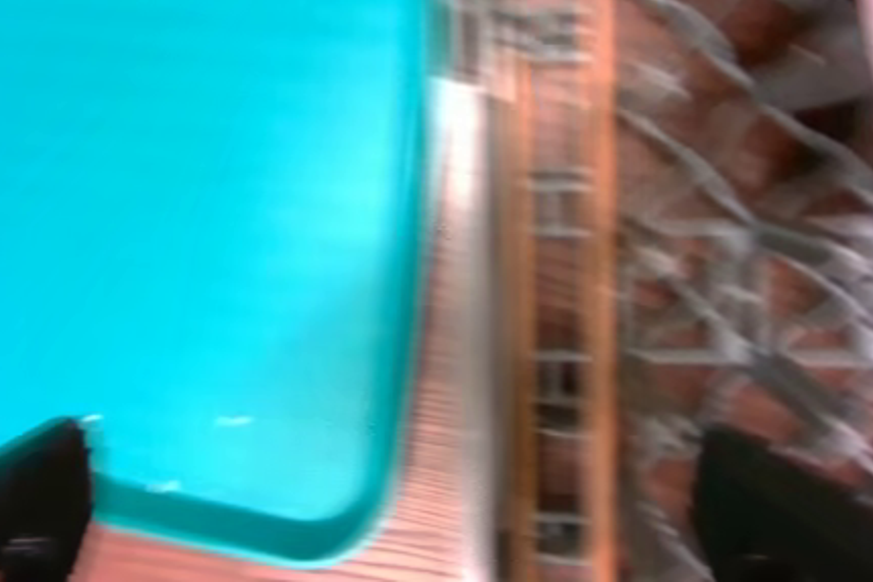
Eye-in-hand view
> What is the forward (approach-axis) distance from the jaw tips to the teal tray @ <86, 80> in centimetres?
24.7 centimetres
> Sideways, where's the teal tray @ <86, 80> compared to the fingertips in centimetres?
left: 15.1 centimetres
